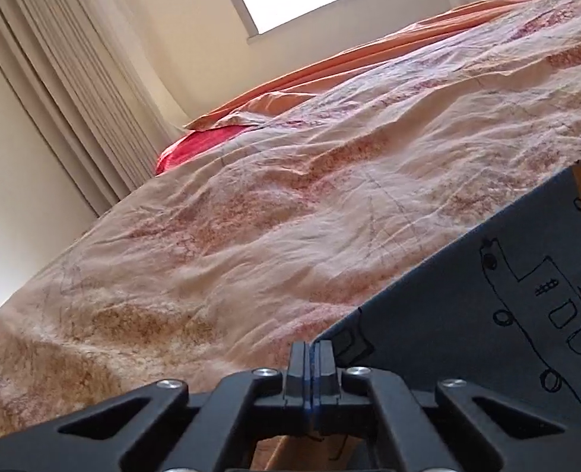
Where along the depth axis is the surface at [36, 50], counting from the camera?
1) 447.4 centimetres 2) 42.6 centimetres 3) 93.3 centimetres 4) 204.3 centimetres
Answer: 4) 204.3 centimetres
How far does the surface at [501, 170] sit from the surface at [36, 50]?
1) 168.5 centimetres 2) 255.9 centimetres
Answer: 2) 255.9 centimetres
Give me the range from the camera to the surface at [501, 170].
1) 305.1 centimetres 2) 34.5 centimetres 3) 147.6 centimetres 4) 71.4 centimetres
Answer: 2) 34.5 centimetres
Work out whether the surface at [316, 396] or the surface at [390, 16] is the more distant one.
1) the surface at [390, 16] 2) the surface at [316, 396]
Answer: 1) the surface at [390, 16]
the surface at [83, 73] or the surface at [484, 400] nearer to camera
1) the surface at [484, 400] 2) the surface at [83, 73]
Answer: 1) the surface at [484, 400]
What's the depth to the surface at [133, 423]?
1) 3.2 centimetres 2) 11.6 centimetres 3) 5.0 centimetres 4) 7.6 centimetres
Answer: 4) 7.6 centimetres
